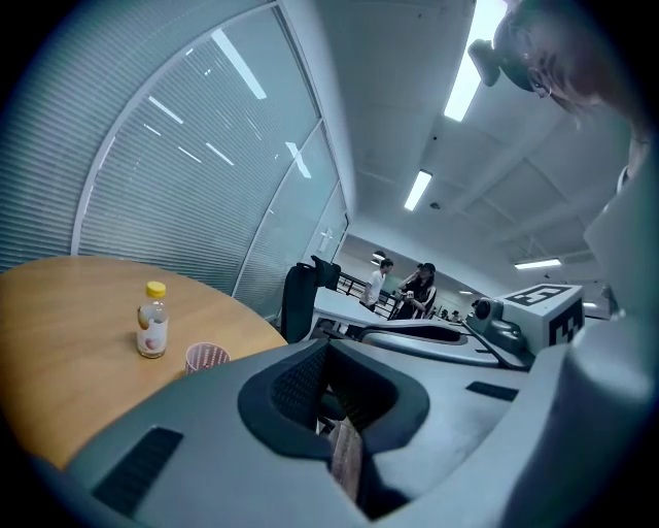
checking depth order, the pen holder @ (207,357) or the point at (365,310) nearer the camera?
The nearer one is the pen holder @ (207,357).
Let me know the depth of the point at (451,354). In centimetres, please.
Its depth is about 8.2 centimetres.
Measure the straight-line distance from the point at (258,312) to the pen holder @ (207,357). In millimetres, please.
Approximately 1643 millimetres.
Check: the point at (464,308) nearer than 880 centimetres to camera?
yes
